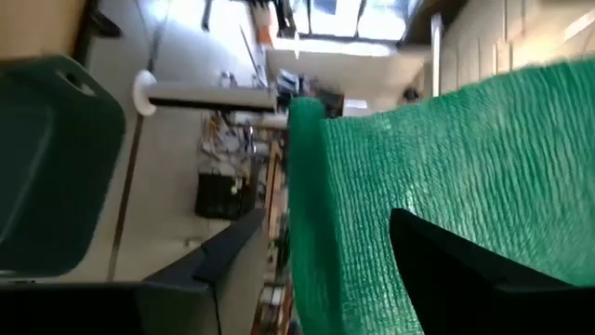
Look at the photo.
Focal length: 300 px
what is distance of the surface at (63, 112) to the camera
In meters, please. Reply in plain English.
Looks like 0.49 meters.

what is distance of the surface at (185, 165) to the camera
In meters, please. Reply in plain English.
Looks like 2.81 meters.

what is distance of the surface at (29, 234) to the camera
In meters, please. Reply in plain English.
Looks like 0.45 meters.

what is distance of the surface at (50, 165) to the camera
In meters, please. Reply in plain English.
Looks like 0.48 meters.

